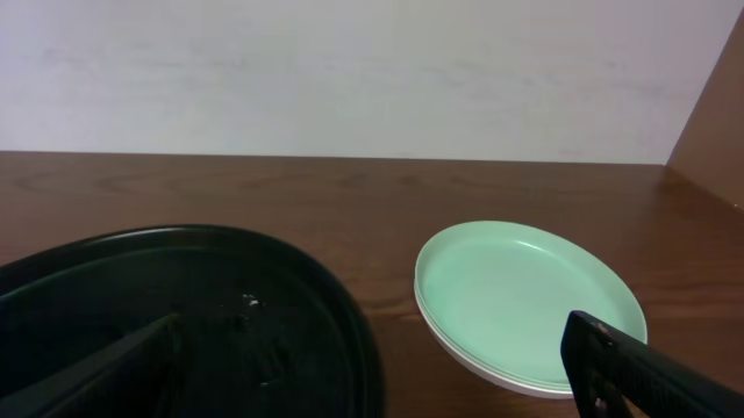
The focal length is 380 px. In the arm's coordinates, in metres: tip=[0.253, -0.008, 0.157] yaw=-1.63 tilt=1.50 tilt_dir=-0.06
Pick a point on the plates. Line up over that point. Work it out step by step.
Plates: pixel (529, 295)
Spot straight below the gripper: below the image
Error right in the image ≈ 0.147 m
Error up in the image ≈ 0.196 m
Image right, in the arm's axes = (cos(yaw), sin(yaw)) = (cos(-1.63), sin(-1.63)) = (-0.059, -0.998)
Image up, in the arm's axes = (-sin(yaw), cos(yaw)) = (0.998, -0.059)
Move = error right × image right + error up × image up = 0.147 × (-0.059, -0.998) + 0.196 × (0.998, -0.059) = (0.187, -0.158) m
Target = tip + move = (0.253, -0.008) + (0.187, -0.158) = (0.440, -0.166) m
Distance to move = √(0.187² + (-0.158)²) = 0.245 m
Already lined up (within 0.02 m)? 0.245 ≥ 0.02, so no
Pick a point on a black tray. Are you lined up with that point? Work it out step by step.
Black tray: pixel (176, 303)
Spot straight below the gripper: below the image
Error right in the image ≈ -0.165 m
Error up in the image ≈ 0.174 m
Image right, in the arm's axes = (cos(yaw), sin(yaw)) = (cos(-1.63), sin(-1.63)) = (-0.059, -0.998)
Image up, in the arm's axes = (-sin(yaw), cos(yaw)) = (0.998, -0.059)
Move = error right × image right + error up × image up = -0.165 × (-0.059, -0.998) + 0.174 × (0.998, -0.059) = (0.183, 0.154) m
Target = tip + move = (0.253, -0.008) + (0.183, 0.154) = (0.436, 0.146) m
Distance to move = √(0.183² + 0.154²) = 0.239 m
Lined up (within 0.02 m)? 0.239 ≥ 0.02, so no
